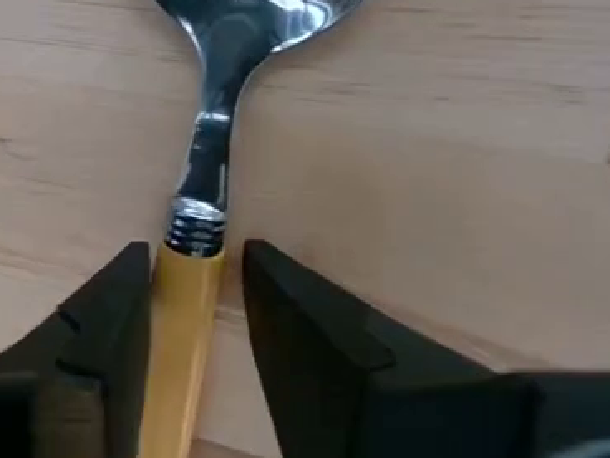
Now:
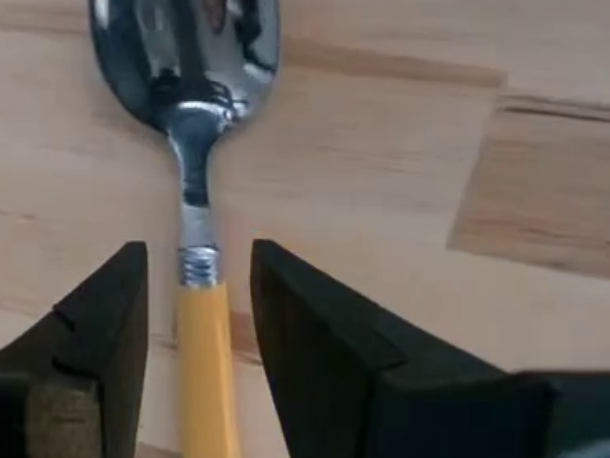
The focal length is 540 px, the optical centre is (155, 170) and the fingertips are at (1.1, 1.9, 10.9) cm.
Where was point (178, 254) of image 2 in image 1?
[171, 202]
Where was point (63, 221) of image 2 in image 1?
[45, 146]
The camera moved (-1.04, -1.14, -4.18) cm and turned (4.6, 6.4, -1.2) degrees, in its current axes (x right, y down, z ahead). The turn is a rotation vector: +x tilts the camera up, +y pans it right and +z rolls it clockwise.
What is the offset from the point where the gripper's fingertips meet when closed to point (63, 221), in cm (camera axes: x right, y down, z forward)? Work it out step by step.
Match in image 1: (45, 146)
Lens distortion: small
Corrected for the turn = (45, 146) rotated by (-4.6, -6.4, 1.2) degrees = (-19, 186)
Parallax in x = -19 - 63 = -82 px
Pixels from centre = -19 - 155 = -174 px
Depth = (focal length * move right - pixels from centre * move ahead) / parallax = (540 * (-1.04) - (-174) * (-4.18)) / (-82) = (-561.6 - 727.32) / (-82) = -1288.92 / (-82) = 15.7 cm
Right of the camera = (x - centre x) * depth / focal length = (63 - 155) * 15.7 / 540 = -2.7 cm
Down from the camera = (y - centre y) * depth / focal length = (221 - 170) * 15.7 / 540 = 1.5 cm
From the fingertips = (right, down, depth) - fingertips = (-2.7, 1.5, 15.7) - (1.1, 1.9, 10.9) = (-3.8, -0.4, 4.8) cm
Between the fingers? no
